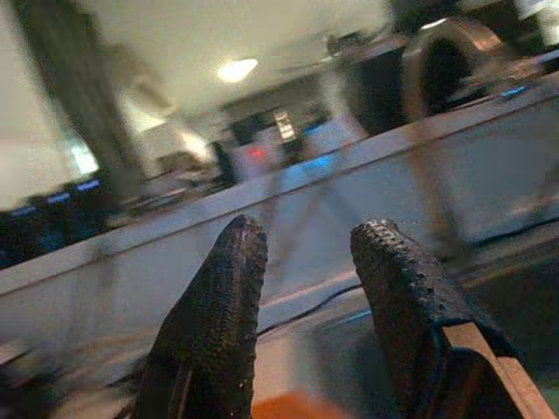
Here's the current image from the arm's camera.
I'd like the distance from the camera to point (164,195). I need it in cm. About 51.8 centimeters.
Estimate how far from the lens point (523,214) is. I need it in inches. Approximately 23.2 inches.
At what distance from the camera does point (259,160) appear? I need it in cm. 59.9 centimeters, roughly.
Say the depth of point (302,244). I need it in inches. 23.1 inches or so.
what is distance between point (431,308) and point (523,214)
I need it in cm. About 64.7 centimeters, straight-line.
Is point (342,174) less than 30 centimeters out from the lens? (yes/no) No.
